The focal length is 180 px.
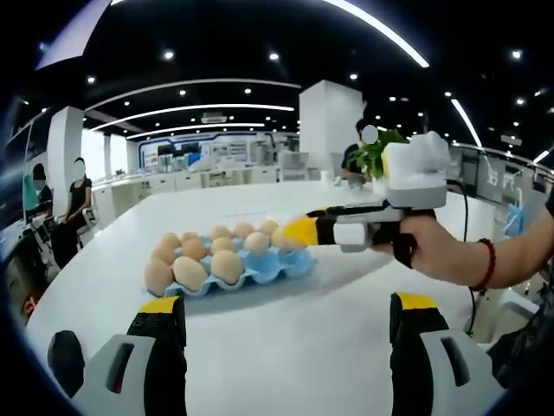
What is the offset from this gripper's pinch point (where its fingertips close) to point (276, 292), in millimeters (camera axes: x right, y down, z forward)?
(-7, 56, 103)

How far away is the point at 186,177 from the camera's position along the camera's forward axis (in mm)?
2424

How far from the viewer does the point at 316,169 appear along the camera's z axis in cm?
340.2

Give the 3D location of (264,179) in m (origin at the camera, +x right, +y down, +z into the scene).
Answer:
(-0.311, -0.521, 2.940)

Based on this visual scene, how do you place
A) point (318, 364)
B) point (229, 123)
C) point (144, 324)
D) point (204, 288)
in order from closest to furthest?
point (144, 324) → point (318, 364) → point (204, 288) → point (229, 123)

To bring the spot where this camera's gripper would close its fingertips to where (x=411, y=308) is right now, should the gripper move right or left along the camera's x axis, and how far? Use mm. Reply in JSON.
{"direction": "right", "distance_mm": 70}

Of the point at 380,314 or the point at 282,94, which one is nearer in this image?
the point at 380,314

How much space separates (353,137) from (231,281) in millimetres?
4032

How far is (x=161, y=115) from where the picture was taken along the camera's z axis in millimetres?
4454

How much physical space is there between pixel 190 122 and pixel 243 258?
6.66 meters

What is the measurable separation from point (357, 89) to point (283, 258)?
15.155ft

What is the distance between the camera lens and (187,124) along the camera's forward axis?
16.996 feet

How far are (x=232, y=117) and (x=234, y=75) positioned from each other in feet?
8.50

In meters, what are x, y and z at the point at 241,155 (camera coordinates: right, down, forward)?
(-1.415, -1.912, 5.926)

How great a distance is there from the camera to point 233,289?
20.8 cm

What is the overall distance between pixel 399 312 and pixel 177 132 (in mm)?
6907

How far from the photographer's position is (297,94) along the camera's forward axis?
4326mm

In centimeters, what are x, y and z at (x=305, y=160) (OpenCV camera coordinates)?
(41.0, -94.0, 327.2)

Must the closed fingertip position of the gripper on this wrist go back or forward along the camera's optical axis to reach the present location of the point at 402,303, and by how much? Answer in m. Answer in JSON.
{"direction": "back", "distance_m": 0.047}

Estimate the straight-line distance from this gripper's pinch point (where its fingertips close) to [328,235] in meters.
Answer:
0.08

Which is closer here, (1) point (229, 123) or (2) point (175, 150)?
(2) point (175, 150)

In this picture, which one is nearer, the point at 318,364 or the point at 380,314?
the point at 318,364

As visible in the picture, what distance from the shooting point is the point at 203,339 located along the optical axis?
0.14m

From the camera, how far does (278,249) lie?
0.27m

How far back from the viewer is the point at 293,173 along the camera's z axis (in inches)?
122.62

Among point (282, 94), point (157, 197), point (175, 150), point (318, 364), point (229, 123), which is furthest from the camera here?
point (229, 123)

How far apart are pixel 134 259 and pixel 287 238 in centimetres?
31.5
